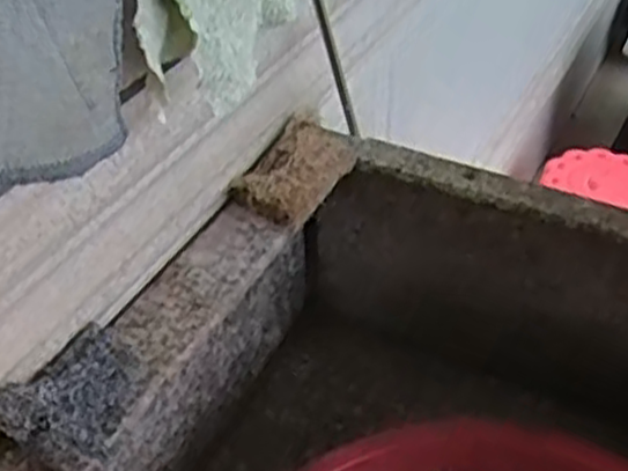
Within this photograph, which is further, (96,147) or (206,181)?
(206,181)

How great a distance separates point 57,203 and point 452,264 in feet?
1.25

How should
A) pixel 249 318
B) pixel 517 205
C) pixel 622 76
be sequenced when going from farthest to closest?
pixel 622 76 > pixel 249 318 > pixel 517 205

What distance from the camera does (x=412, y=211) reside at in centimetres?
77.3

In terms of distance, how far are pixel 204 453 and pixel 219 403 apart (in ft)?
0.15

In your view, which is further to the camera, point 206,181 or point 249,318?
point 249,318

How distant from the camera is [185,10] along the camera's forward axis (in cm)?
48.0

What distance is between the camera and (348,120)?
0.78 metres

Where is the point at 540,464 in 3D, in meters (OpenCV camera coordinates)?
(0.161, 0.162, 0.638)

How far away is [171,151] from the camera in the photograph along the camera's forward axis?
0.62 meters

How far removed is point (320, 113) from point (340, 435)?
0.28 metres

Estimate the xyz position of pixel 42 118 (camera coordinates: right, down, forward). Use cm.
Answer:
(-12.1, -5.2, 41.1)

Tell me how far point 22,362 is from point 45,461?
2.36 inches

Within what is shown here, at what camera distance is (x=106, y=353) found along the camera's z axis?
575 mm

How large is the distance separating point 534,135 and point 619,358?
1.16 metres

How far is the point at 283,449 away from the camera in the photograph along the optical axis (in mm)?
804

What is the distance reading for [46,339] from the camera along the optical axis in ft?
1.84

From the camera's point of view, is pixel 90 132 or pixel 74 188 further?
pixel 74 188

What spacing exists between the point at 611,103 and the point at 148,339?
5.902 ft

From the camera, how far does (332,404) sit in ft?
2.73

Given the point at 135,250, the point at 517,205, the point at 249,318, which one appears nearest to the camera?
the point at 135,250

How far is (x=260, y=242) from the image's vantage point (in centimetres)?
68.0

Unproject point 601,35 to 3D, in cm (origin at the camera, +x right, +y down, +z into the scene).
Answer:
(64.3, -44.7, 198.4)
